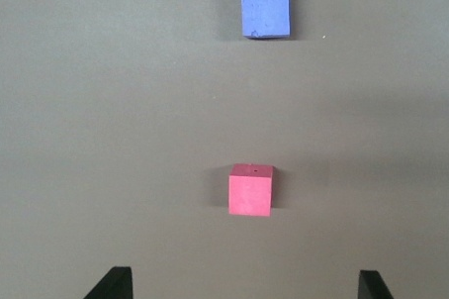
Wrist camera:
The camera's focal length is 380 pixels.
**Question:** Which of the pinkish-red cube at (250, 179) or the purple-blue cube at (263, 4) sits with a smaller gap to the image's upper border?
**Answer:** the purple-blue cube

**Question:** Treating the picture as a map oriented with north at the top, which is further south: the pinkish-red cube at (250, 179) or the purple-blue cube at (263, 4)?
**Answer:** the pinkish-red cube

